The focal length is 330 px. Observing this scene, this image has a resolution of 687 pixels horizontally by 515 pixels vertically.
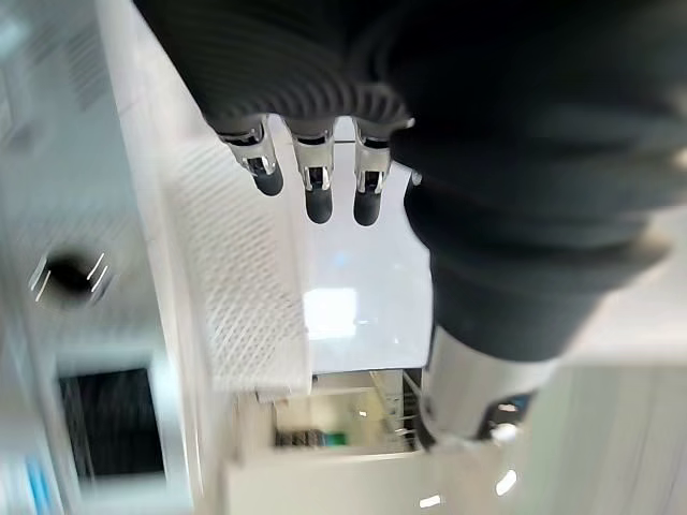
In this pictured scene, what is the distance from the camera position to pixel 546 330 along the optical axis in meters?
0.064

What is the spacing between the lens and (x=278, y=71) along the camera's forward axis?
0.062m

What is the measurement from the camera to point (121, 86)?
0.296 m

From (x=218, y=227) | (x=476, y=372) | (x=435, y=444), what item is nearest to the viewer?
(x=476, y=372)

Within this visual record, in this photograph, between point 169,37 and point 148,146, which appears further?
point 148,146

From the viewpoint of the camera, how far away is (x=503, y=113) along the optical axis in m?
0.048

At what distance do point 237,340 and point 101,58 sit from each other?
0.305m

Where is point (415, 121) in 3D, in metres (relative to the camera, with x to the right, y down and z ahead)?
(0.012, -0.027, 0.059)

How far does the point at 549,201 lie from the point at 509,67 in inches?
0.77

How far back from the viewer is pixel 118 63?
29.2 cm

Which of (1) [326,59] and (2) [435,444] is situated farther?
(2) [435,444]

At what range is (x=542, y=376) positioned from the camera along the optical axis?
73 millimetres

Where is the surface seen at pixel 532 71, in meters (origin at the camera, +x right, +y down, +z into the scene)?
(0.024, -0.027, 0.044)

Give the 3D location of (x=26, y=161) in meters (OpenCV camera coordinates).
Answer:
(-0.282, -0.101, 0.289)

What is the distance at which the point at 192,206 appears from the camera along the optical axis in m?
0.339

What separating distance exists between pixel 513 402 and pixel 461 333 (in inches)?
0.94

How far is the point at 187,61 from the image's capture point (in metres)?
0.064

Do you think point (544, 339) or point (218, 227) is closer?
point (544, 339)

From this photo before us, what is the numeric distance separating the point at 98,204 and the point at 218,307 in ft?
0.512

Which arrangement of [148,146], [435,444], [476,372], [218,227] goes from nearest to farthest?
[476,372]
[435,444]
[148,146]
[218,227]

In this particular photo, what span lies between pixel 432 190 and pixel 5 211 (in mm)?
394

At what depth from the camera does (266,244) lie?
1.364 ft
